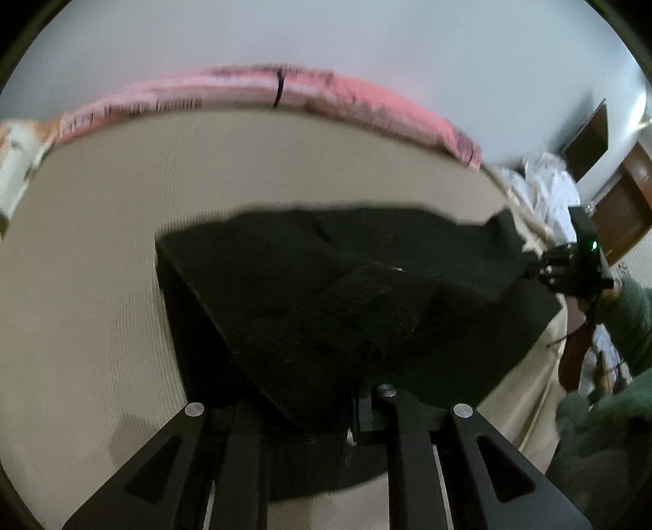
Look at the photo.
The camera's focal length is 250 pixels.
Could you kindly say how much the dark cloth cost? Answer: I'm sorry, but the photo can't tell me what the cloth cost.
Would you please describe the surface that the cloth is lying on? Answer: It is lying on a broad, beige, fabric-covered surface that looks like a bed.
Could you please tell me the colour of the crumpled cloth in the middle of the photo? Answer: Black
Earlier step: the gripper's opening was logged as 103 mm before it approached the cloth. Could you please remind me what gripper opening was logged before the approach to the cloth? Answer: The logged gripper opening was 103 mm.
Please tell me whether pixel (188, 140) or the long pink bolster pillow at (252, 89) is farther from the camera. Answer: long pink bolster pillow at (252, 89)
